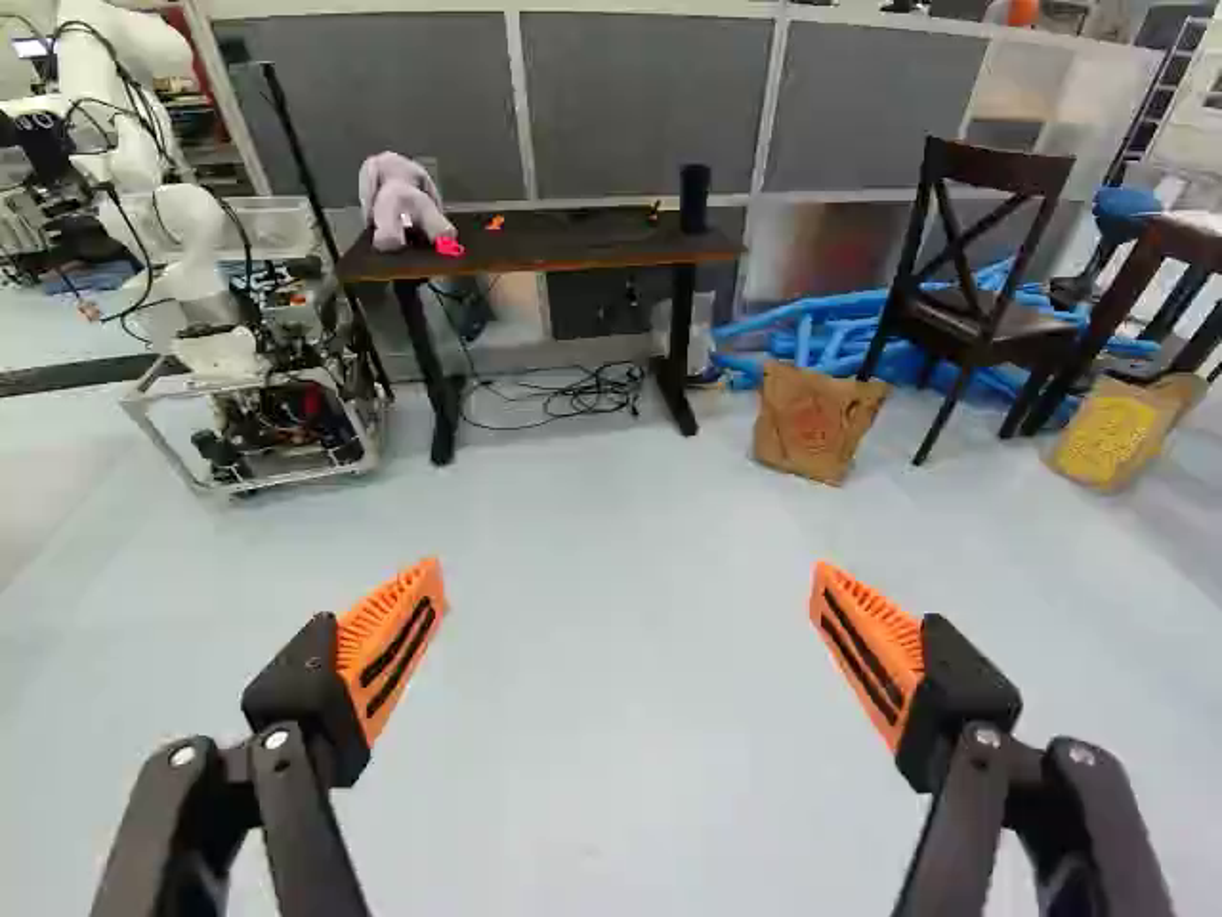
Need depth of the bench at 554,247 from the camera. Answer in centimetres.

Around 125.9 cm.

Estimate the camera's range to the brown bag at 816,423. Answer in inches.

Around 56.8 in.

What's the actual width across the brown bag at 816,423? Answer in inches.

Around 12.7 in.

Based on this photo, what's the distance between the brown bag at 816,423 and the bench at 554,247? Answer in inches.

Around 36.8 in.

